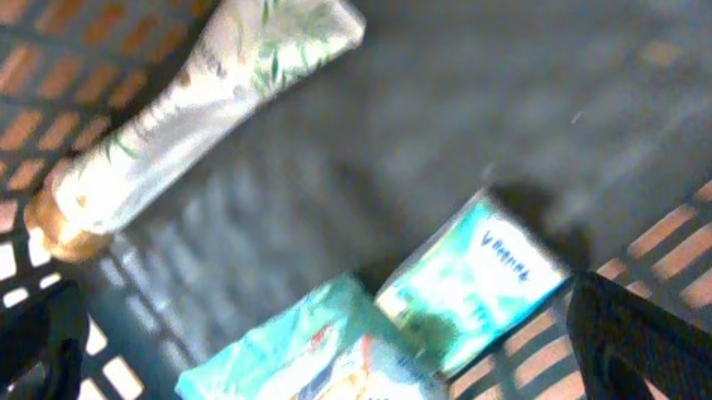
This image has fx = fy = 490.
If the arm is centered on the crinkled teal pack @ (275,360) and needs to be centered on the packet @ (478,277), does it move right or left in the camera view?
right
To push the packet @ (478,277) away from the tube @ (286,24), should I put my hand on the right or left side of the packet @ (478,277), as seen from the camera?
left
